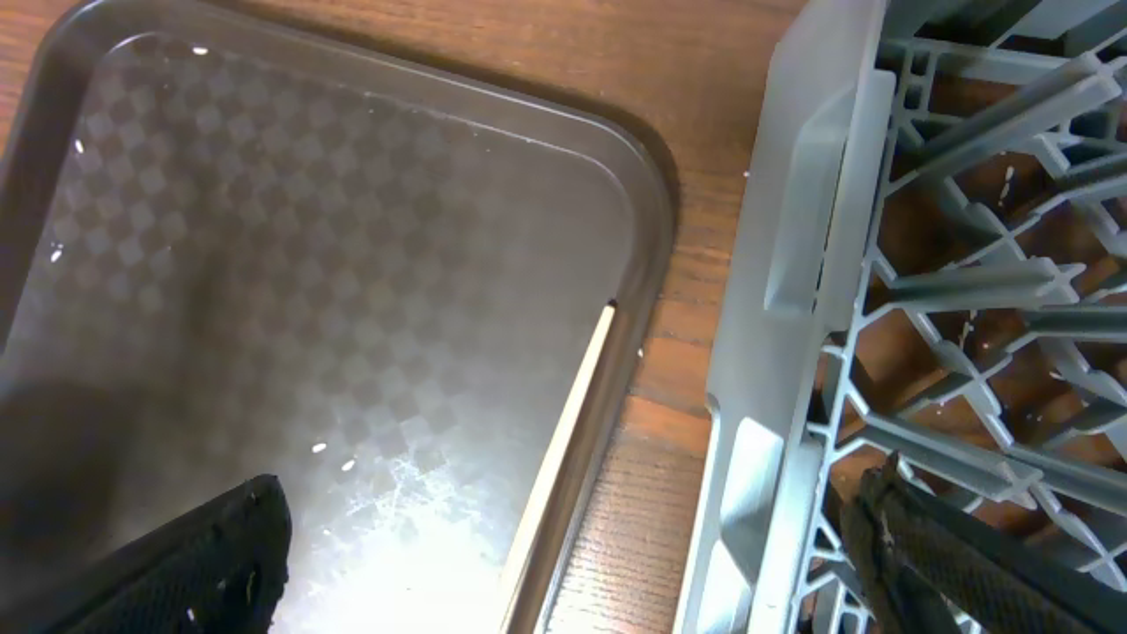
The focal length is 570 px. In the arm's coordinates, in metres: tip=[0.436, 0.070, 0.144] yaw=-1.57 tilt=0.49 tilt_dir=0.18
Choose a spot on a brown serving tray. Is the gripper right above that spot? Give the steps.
Brown serving tray: pixel (326, 235)
Where the gripper would land: (592, 417)
Error right in the picture ≈ -0.119 m
Error up in the picture ≈ 0.079 m
Picture right, in the arm's axes = (cos(yaw), sin(yaw)) = (cos(-1.57), sin(-1.57)) = (0.001, -1.000)
Picture up, in the arm's axes = (-sin(yaw), cos(yaw)) = (1.000, 0.001)
Move = error right · picture right + error up · picture up = -0.119 · (0.001, -1.000) + 0.079 · (1.000, 0.001) = (0.079, 0.119) m
Target = tip + move = (0.436, 0.070) + (0.079, 0.119) = (0.515, 0.189) m
Distance to move = √(0.079² + 0.119²) = 0.143 m
Lined up (within 0.02 m)? 0.143 ≥ 0.02, so no
